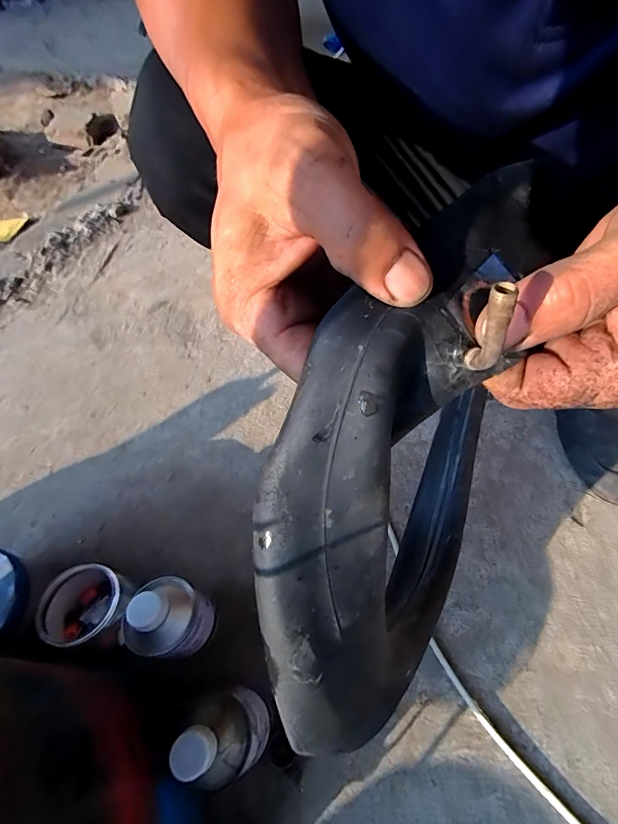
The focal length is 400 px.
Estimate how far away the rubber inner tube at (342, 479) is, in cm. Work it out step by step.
Edge pixels: (498, 170), (337, 755)
Actual size: about 23.6 cm
Size in pixels = sqrt((498 - 337)^2 + (755 - 170)^2) = 607 px
Depth = focal length * actual size / size in pixels = 400 * 23.6 / 607 = 15.6 cm
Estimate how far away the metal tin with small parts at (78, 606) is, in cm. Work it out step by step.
Edge pixels: (37, 606), (125, 606)
Actual size: about 9.0 cm
Size in pixels = 125 - 37 = 88 px
Depth = focal length * actual size / size in pixels = 400 * 9.0 / 88 = 40.9 cm
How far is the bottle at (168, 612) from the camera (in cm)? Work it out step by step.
Edge pixels: (121, 620), (215, 620)
Actual size: about 9.2 cm
Size in pixels = 215 - 121 = 94 px
Depth = focal length * actual size / size in pixels = 400 * 9.2 / 94 = 39.1 cm
